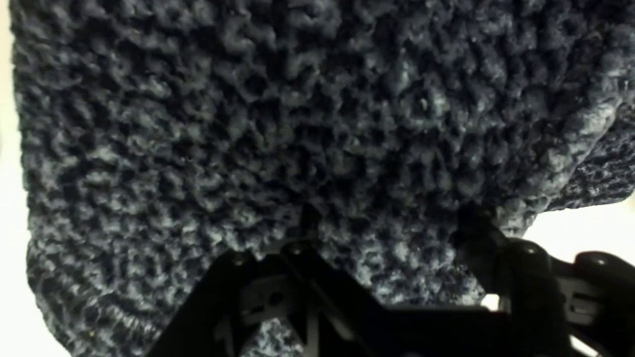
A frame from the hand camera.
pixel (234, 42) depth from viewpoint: 0.124 m.
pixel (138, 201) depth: 0.149 m.
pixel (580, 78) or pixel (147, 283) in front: Pixel (580, 78).
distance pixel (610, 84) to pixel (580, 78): 0.010 m.
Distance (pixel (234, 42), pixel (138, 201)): 0.076 m.
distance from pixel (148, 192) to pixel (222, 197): 0.031 m.
